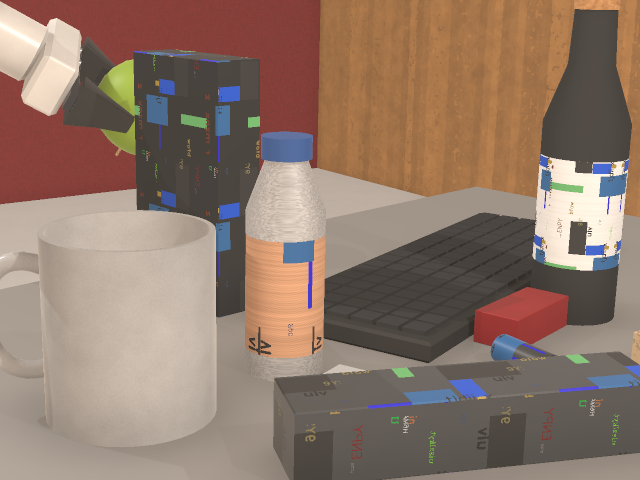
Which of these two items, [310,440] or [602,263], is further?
[602,263]

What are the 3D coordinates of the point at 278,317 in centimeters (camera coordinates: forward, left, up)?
(60.6, 2.4, -4.5)

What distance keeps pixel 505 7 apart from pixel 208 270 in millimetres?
3456

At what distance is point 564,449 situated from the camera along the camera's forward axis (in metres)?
0.521

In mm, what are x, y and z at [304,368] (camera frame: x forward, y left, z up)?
(618, 9, -76)

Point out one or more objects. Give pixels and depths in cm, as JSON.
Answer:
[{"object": "bottle", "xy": [285, 262], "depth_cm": 59.8}]

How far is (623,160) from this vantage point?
2.323 ft

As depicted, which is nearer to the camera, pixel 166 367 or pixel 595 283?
pixel 166 367

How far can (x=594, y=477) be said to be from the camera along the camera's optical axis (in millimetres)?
507

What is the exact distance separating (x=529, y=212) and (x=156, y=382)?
63.2 centimetres

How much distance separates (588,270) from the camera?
718mm

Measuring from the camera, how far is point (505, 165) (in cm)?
390.8

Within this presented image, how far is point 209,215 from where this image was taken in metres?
0.716

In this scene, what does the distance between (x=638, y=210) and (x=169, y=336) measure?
314.7 centimetres

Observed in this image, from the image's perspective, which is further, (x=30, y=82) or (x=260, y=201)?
(x=30, y=82)

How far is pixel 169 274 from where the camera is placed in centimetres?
51.5

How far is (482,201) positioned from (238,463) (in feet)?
2.169

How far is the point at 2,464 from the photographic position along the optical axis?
0.507 meters
